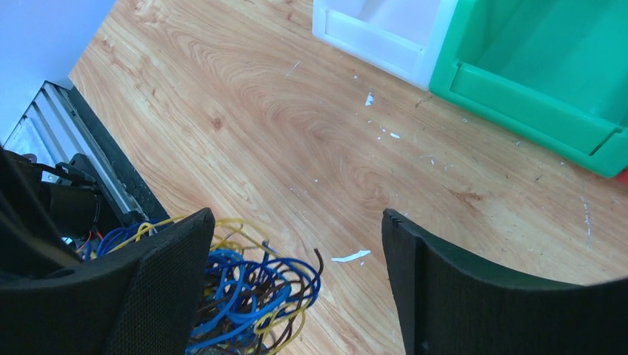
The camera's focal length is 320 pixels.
Q: teleop check: sideways distance from claw to the white bin at (395, 42)?
A: Right: 68mm
Q: teleop check: sideways distance from claw to the green bin at (530, 70)?
A: Right: 166mm
Q: teleop check: sideways distance from claw to the small white scrap at (363, 253)?
A: Right: 48mm
Q: gripper pushed 320mm where it points... still short of the green bin at (530, 70)? True or false?
A: False
